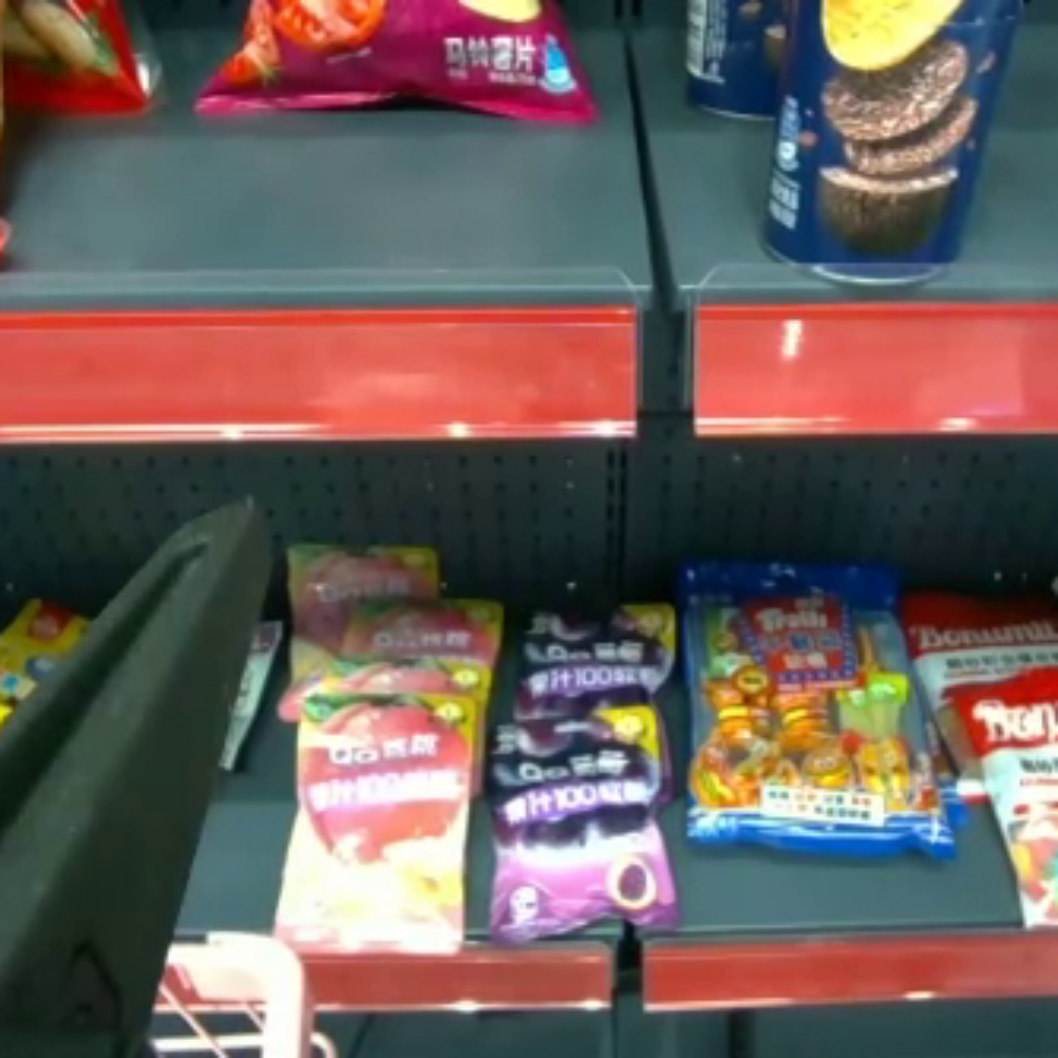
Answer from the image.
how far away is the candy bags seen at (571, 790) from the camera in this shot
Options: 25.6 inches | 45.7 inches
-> 25.6 inches
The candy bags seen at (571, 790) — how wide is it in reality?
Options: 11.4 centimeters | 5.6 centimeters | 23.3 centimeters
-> 11.4 centimeters
